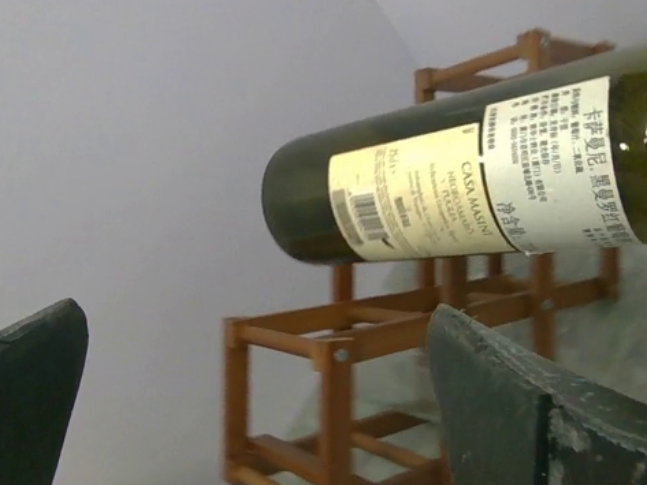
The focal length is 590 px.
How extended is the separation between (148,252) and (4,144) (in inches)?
6.79

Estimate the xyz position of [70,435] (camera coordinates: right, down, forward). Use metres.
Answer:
(-0.248, 0.189, 0.557)

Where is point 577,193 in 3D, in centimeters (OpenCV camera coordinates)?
(9.0, -1.7, 21.7)

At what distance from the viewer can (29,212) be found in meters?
0.54

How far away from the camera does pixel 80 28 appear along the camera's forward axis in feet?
1.88

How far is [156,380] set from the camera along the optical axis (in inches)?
24.06

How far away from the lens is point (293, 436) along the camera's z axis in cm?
68.1

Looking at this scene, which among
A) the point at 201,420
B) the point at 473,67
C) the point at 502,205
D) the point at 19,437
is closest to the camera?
the point at 19,437

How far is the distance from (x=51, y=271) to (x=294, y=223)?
0.36 metres

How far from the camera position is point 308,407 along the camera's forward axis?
696 mm

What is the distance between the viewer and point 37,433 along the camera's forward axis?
11.5 cm

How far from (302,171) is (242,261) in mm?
397

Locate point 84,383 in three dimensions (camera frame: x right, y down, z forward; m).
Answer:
(-0.237, 0.140, 0.566)

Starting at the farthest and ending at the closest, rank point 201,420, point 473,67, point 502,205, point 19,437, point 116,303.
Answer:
point 201,420 > point 116,303 > point 473,67 > point 502,205 > point 19,437

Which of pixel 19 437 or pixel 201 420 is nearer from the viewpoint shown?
pixel 19 437

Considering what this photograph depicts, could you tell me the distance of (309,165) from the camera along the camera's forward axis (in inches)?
11.44

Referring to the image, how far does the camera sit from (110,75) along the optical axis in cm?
59.1

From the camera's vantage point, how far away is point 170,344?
2.040ft

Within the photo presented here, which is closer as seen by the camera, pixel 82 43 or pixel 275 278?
pixel 82 43

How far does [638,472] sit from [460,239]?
19.4cm

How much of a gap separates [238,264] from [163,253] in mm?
91

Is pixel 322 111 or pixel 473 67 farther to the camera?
pixel 322 111

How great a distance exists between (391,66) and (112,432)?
584 millimetres
